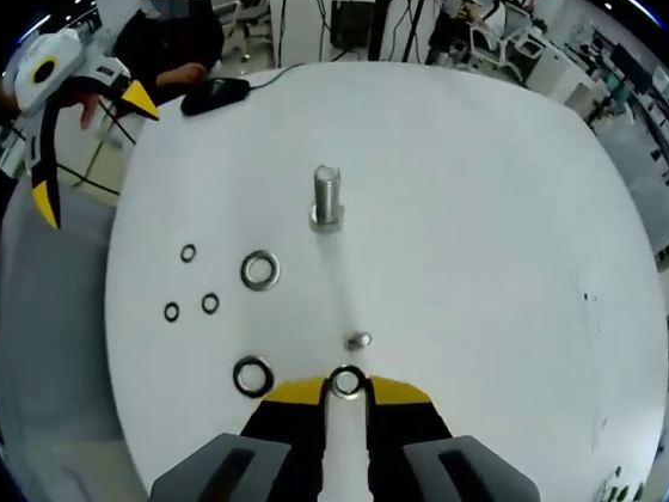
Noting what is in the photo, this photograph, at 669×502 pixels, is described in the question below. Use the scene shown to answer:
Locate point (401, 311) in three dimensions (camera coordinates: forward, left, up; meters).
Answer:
(0.200, -0.056, -0.049)

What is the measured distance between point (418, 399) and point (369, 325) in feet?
0.386

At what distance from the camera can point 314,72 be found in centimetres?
33.6

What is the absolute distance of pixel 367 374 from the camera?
7.03 inches

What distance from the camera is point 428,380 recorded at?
177 mm

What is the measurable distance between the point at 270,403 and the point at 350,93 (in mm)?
368

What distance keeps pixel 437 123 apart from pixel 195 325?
37.0cm

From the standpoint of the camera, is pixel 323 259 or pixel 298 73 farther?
pixel 298 73

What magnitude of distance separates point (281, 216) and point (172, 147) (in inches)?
8.09

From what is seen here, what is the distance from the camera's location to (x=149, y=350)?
0.177 m

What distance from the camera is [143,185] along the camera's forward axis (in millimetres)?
248

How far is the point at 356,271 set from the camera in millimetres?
212

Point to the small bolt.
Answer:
(357, 338)

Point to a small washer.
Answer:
[349, 381]

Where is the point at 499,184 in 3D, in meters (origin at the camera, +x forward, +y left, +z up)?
(0.262, -0.206, 0.087)

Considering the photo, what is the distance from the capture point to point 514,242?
23.0 centimetres

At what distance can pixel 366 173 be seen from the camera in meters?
0.253

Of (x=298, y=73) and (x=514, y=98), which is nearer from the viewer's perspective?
(x=298, y=73)

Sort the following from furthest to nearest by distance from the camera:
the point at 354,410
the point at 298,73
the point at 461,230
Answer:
the point at 298,73 → the point at 461,230 → the point at 354,410
